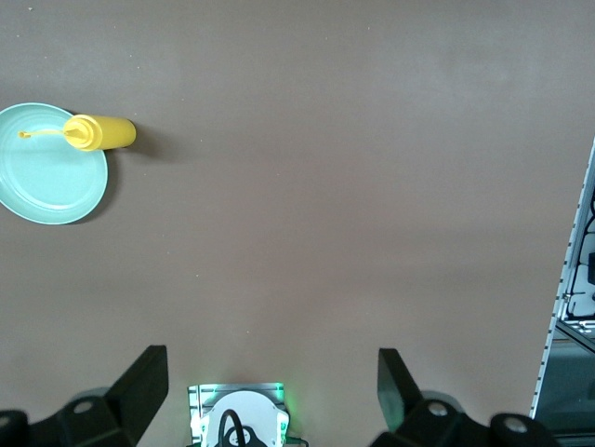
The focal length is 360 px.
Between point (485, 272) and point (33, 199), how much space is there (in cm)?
85.1

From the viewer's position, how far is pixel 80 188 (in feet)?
2.015

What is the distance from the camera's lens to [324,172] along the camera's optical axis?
0.647 m

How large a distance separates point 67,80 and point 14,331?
48.1 cm

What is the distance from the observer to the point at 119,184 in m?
0.626

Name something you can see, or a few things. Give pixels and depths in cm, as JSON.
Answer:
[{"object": "mint-green plate", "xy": [49, 164], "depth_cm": 60.4}, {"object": "yellow squeeze bottle", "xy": [102, 133], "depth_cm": 47.6}]

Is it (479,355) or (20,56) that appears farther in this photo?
(479,355)

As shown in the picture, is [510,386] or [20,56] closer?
[20,56]

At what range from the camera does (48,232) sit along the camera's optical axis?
0.639 m

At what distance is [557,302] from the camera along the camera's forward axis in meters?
0.752

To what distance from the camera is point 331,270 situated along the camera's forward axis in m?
0.695

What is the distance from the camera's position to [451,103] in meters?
0.632

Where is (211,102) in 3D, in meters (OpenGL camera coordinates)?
(-0.148, 0.205, -0.602)

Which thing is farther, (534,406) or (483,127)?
(534,406)

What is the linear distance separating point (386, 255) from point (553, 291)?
0.375 metres

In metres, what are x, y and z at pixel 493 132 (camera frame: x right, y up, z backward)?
(0.352, 0.168, -0.650)

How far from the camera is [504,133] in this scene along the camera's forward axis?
0.652 metres

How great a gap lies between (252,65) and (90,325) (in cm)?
57.0
